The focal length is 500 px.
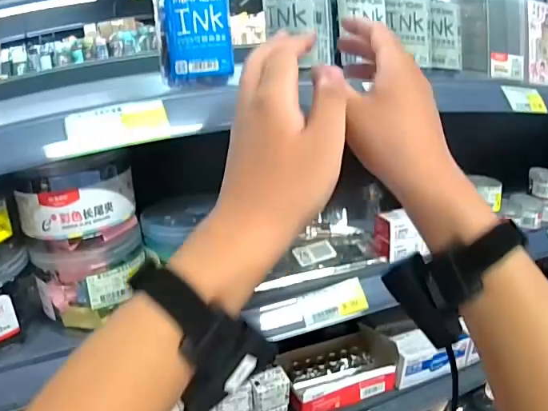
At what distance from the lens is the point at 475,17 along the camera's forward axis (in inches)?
23.65

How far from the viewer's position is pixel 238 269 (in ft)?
0.890

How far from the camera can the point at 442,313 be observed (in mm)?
323

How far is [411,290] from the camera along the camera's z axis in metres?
0.336

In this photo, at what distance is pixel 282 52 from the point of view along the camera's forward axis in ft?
1.079

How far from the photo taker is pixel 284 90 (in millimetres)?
303

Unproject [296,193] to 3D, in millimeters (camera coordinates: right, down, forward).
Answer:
(13, -7, 289)

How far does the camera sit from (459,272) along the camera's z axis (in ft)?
0.922

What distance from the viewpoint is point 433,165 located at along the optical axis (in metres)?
0.299

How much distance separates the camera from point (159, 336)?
251 millimetres

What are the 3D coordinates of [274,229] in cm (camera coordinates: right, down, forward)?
(0.0, 1.4, 28.2)

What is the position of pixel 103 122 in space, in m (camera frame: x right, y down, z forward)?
(-0.136, -0.071, 0.384)
